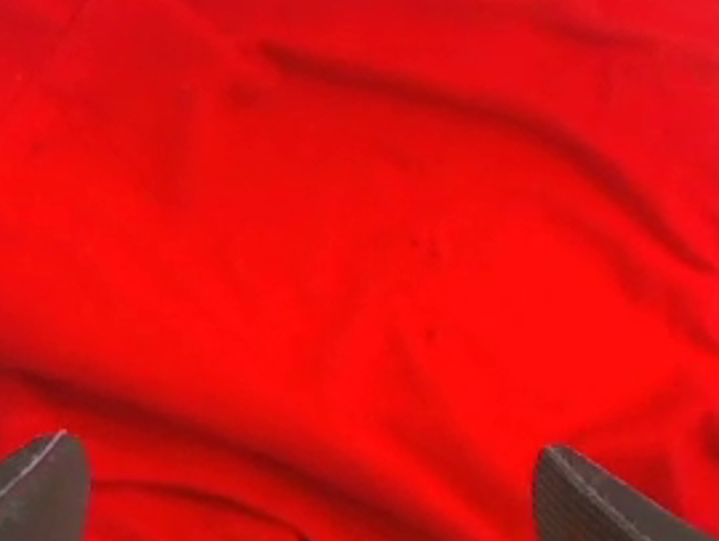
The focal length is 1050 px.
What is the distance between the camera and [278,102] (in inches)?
14.42

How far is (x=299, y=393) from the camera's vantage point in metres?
0.34

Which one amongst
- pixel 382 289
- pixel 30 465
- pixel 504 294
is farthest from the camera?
pixel 504 294

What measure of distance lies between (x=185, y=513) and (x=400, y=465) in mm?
85

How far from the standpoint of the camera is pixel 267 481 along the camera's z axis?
0.33 meters

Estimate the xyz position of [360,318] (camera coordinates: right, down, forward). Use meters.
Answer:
(0.000, 0.017, 0.370)

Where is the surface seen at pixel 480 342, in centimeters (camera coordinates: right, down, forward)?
(4.6, 2.8, 40.3)

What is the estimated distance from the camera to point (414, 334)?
0.38 m

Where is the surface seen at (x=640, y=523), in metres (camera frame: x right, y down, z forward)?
(0.029, 0.026, 0.108)

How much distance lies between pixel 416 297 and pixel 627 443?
12.2 cm

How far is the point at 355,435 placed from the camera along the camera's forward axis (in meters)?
0.36

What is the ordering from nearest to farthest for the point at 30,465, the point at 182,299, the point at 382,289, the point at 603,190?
the point at 30,465 → the point at 182,299 → the point at 382,289 → the point at 603,190

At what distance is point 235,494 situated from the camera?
324mm

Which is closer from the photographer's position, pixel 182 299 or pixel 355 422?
pixel 182 299

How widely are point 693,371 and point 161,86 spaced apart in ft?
0.90

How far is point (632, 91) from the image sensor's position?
19.06 inches

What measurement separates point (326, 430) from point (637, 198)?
0.20 metres

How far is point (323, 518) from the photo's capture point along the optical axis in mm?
344

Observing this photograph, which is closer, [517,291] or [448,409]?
[448,409]

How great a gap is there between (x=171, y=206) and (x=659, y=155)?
0.25 m

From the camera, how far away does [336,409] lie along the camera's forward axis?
35.5 cm

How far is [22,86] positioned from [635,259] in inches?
10.79

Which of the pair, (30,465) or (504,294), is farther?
(504,294)
